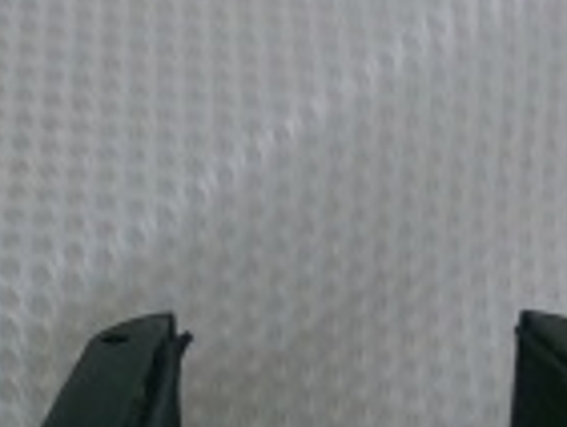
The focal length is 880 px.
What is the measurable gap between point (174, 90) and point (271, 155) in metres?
0.022

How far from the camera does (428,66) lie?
16.9cm

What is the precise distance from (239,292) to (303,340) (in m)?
0.014

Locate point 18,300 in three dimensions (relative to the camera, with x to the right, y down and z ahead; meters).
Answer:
(-0.043, 0.014, 0.141)

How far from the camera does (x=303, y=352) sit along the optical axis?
0.484 ft

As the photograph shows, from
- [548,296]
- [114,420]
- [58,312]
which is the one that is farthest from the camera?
[548,296]

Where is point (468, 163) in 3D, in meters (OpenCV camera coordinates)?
(0.034, -0.009, 0.165)

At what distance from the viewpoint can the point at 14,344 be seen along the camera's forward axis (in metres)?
0.128

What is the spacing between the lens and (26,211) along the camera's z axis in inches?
5.82

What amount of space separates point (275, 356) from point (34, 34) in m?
0.073

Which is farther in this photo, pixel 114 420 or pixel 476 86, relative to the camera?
pixel 476 86

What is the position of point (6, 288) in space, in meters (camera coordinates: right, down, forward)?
(-0.045, 0.012, 0.142)

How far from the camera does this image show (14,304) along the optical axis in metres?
0.140

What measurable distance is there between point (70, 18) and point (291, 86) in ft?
0.139

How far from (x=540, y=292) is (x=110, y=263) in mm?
78

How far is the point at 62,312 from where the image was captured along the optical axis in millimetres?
140

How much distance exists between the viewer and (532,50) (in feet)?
0.575

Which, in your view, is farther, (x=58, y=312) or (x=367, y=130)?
(x=367, y=130)

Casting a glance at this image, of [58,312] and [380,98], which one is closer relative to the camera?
[58,312]

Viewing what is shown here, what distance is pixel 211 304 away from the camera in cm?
14.7

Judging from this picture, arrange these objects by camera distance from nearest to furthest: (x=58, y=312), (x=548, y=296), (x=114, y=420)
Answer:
(x=114, y=420) → (x=58, y=312) → (x=548, y=296)

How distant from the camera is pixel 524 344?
10.0 cm
